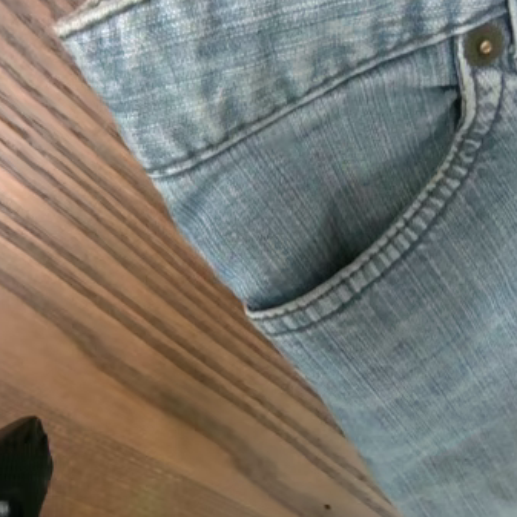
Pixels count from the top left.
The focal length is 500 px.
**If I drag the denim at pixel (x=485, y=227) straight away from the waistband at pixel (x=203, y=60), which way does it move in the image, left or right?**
right

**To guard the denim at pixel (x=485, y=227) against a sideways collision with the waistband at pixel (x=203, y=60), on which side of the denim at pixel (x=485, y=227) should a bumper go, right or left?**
left

